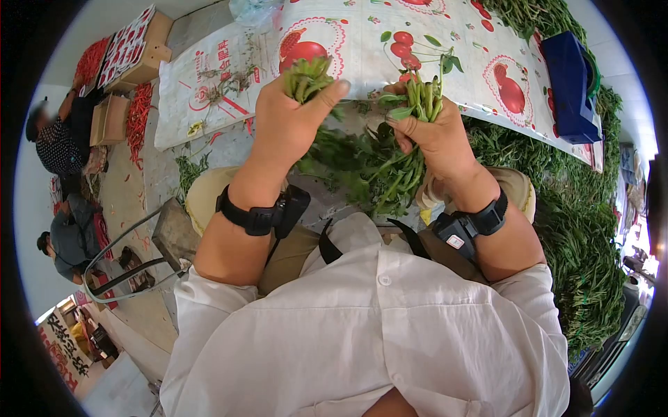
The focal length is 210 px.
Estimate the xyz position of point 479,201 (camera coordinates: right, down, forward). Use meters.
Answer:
(0.159, -0.007, 0.202)

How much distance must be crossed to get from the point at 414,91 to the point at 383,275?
17.7 cm

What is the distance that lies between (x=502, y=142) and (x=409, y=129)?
73.1 cm

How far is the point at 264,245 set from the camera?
9.93 inches

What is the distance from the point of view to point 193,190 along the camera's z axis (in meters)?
0.284

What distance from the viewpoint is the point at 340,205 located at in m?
0.753

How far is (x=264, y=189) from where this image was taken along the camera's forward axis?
20.2 cm

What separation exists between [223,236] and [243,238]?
2.7 cm

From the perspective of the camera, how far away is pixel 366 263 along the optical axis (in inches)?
8.68

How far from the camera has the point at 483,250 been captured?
0.756 feet

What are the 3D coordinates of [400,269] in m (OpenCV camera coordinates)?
(0.065, 0.063, 0.207)

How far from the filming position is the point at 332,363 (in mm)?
131

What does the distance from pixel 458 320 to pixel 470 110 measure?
24.4 cm

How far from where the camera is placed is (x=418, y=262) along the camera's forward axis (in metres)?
0.223

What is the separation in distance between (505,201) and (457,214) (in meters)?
0.069

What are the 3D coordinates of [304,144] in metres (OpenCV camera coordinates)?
(-0.031, -0.058, 0.188)

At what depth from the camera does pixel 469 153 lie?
19.1 centimetres
